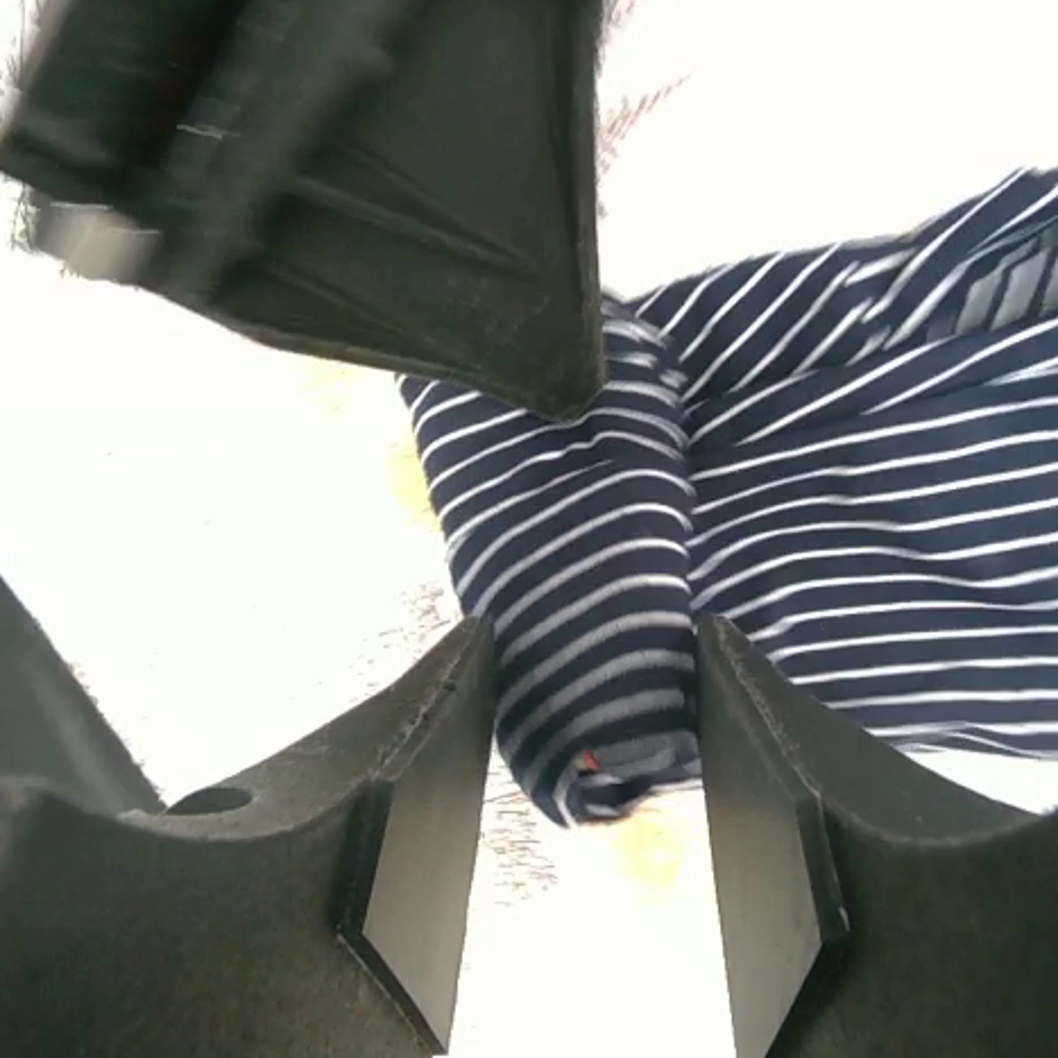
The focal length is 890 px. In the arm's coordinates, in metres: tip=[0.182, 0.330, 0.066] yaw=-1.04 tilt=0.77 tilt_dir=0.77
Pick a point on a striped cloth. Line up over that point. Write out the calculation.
Striped cloth: pixel (852, 447)
Going straight down, the gripper lands at: (595, 638)
Error right in the image ≈ 0.042 m
Error up in the image ≈ 0.031 m
Image right, in the arm's axes = (cos(yaw), sin(yaw)) = (cos(-1.04), sin(-1.04)) = (0.506, -0.862)
Image up, in the arm's axes = (-sin(yaw), cos(yaw)) = (0.862, 0.506)
Move = error right · image right + error up · image up = 0.042 · (0.506, -0.862) + 0.031 · (0.862, 0.506) = (0.048, -0.021) m
Target = tip + move = (0.182, 0.330) + (0.048, -0.021) = (0.230, 0.309) m
Distance to move = √(0.048² + (-0.021)²) = 0.052 m
Lined up before moving (within 0.02 m)? 0.052 ≥ 0.02, so no
